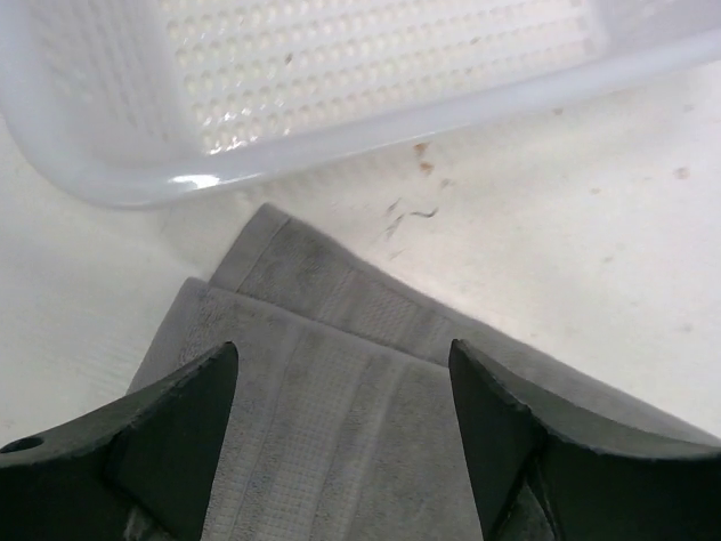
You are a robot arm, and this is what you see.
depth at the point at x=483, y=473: 0.11 metres
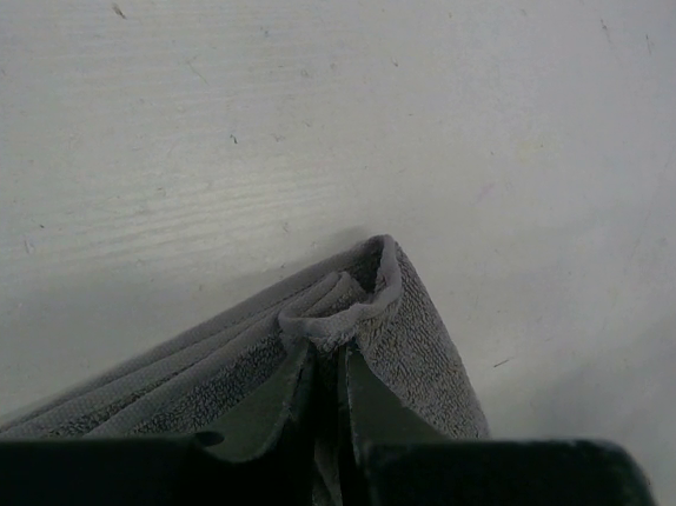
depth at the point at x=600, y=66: 0.26 metres
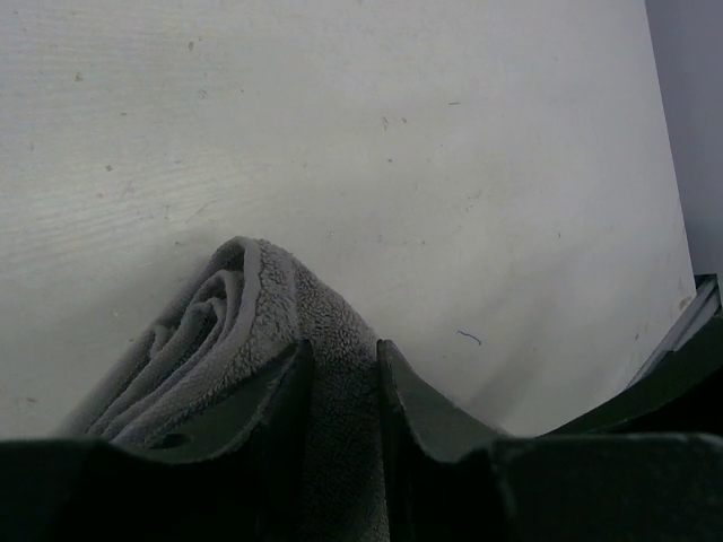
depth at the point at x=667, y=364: 0.17 metres
